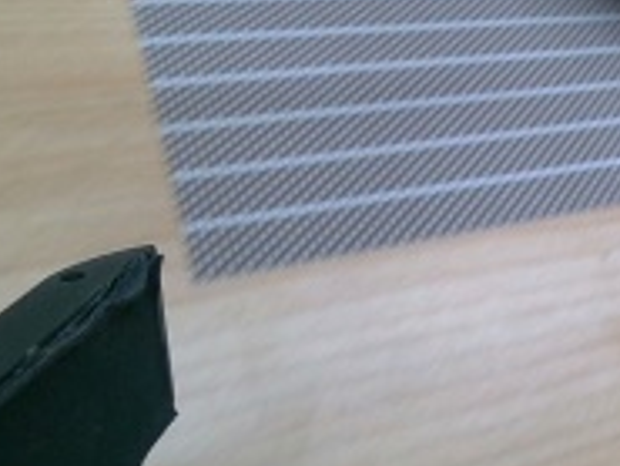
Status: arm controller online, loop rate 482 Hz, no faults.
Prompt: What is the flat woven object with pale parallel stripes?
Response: It looks like a placemat.

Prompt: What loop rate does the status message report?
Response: The reported loop rate is 482 Hz.

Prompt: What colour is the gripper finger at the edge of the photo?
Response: The gripper finger is black.

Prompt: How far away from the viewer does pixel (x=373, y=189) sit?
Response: Pixel (x=373, y=189) sits about 17.1 centimetres away.

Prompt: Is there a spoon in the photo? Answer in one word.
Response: No

